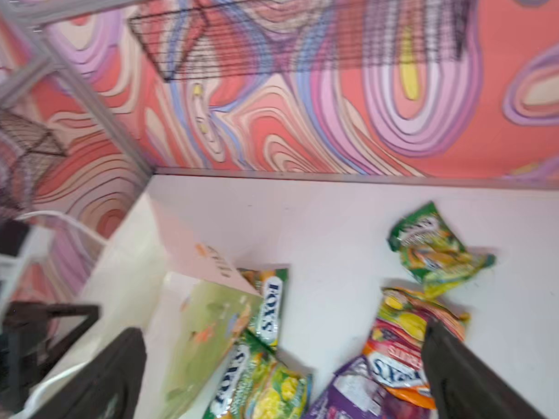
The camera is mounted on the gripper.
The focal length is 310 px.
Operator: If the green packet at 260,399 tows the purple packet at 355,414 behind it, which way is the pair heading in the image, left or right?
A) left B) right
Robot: A
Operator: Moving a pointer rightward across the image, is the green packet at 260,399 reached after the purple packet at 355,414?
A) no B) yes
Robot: A
